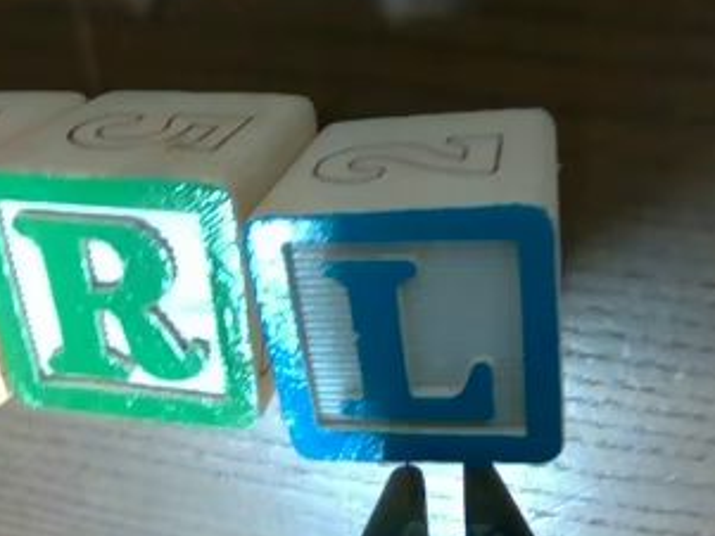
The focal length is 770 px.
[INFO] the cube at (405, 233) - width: 2.9 cm
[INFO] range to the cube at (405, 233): 7.3 cm
